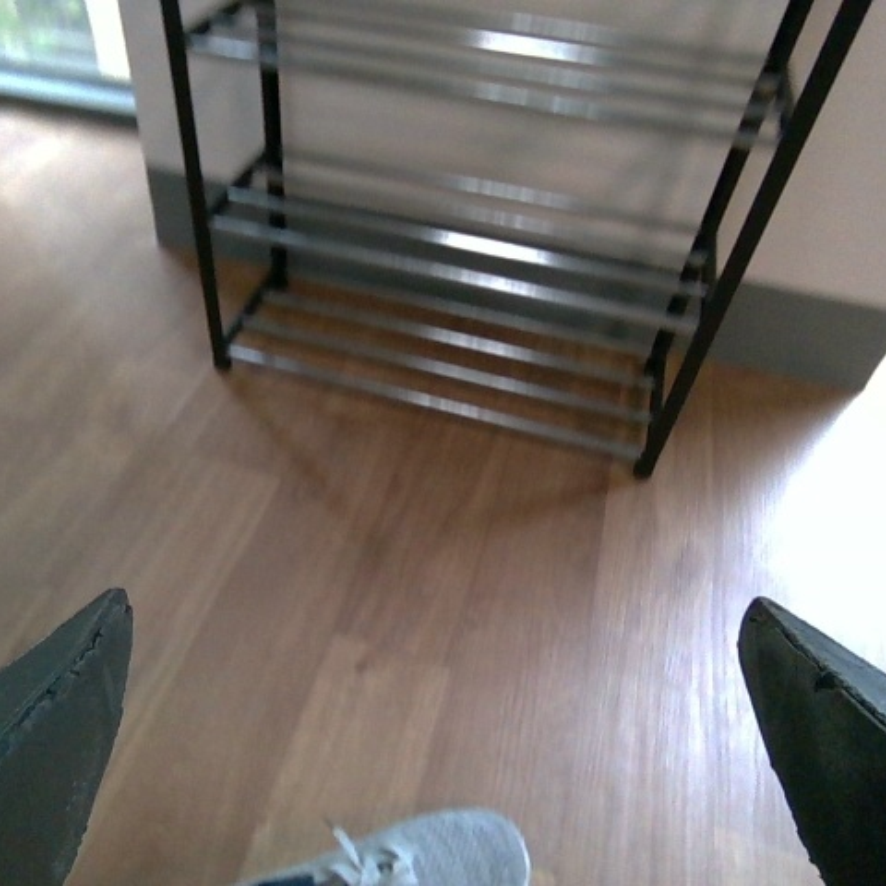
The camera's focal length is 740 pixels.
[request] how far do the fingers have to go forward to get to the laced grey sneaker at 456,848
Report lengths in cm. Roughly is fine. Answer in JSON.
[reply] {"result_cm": 21}
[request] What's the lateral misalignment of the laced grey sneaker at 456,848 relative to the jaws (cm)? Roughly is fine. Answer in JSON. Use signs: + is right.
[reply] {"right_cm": 4}
